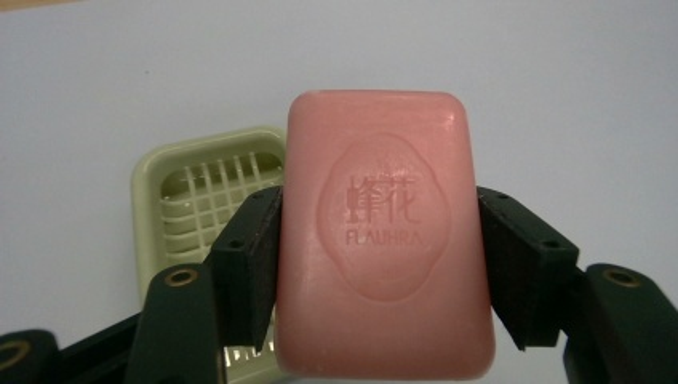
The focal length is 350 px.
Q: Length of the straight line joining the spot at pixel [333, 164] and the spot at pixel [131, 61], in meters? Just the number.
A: 0.233
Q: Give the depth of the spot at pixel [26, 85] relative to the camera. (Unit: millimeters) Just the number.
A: 223
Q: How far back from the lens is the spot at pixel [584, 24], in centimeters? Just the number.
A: 31.4
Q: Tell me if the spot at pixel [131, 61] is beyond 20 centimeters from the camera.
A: Yes
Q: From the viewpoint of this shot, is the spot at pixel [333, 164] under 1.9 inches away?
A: No
